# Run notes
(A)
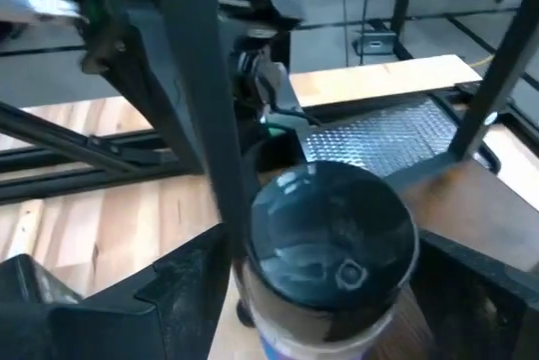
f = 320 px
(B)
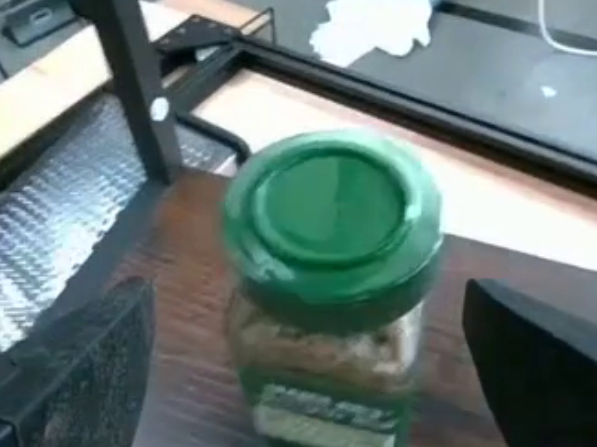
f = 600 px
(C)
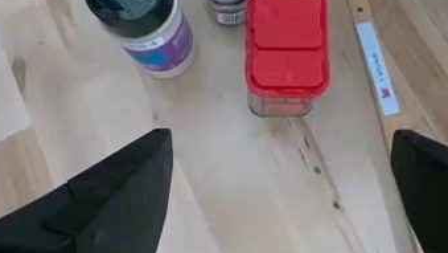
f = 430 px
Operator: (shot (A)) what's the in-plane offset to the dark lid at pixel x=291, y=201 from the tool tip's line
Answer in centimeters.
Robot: Just 0.9 centimeters left and 1.9 centimeters up.
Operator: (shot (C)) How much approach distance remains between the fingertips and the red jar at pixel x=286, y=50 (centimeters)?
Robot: Close to 13.7 centimeters.
